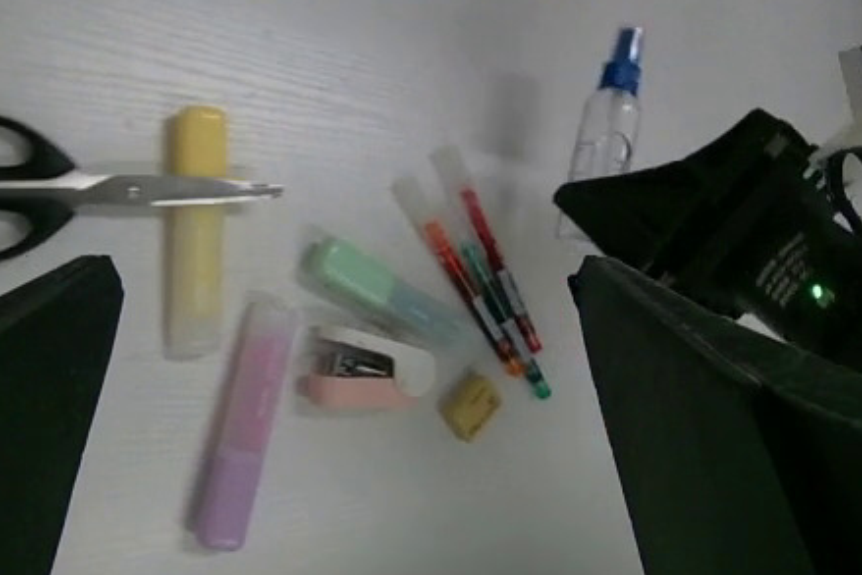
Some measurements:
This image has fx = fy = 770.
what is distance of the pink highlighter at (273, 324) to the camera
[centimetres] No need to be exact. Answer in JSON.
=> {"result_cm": 39}
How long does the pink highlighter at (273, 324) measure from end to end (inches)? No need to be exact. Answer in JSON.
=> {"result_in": 5}
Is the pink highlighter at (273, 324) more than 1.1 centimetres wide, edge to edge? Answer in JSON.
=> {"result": true}
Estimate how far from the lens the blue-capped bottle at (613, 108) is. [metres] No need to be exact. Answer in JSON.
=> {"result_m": 0.47}
